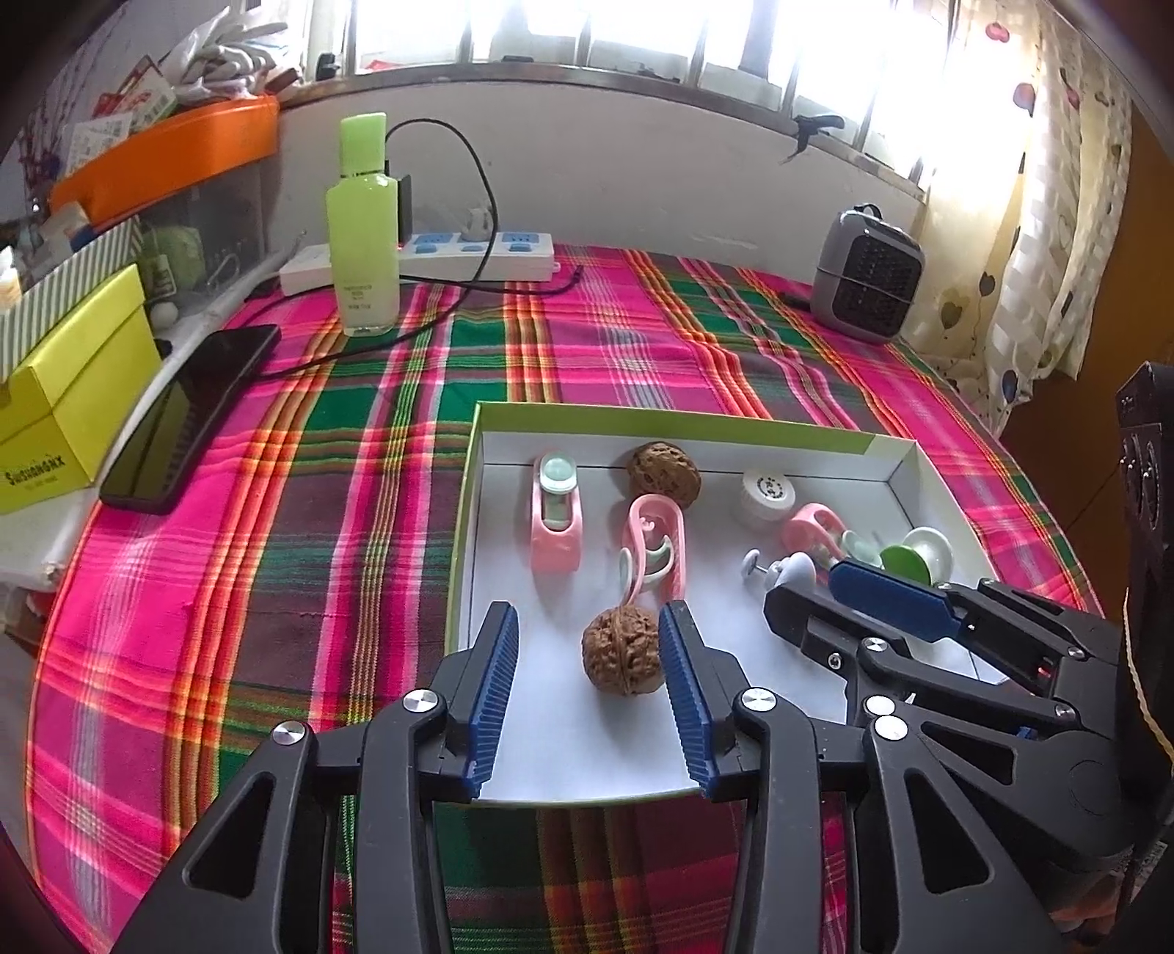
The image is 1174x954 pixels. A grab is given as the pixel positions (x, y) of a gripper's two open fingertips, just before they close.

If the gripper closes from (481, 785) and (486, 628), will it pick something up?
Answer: No

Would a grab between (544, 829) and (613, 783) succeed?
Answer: No

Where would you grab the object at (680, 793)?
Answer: [[581, 766], [586, 845]]

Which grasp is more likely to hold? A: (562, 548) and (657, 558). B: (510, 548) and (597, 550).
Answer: B

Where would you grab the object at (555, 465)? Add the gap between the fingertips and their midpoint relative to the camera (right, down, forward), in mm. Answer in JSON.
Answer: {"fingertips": [[503, 524], [602, 525]], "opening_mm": 39, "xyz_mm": [-13, 10, 179]}

